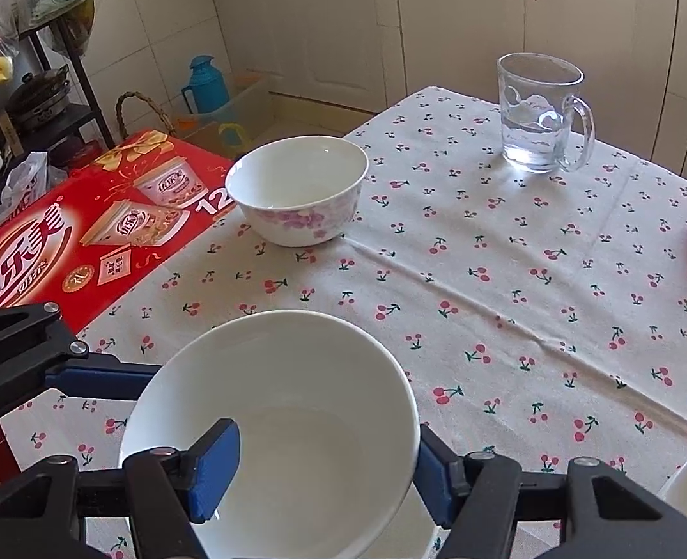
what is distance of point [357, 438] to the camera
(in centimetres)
around 15.1 centimeters
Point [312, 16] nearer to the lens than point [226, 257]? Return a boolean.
false
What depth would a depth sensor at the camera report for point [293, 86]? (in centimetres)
around 169.5 centimeters
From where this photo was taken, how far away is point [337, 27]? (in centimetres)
around 137.7 centimeters
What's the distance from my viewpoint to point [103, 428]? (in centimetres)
around 27.6 centimeters
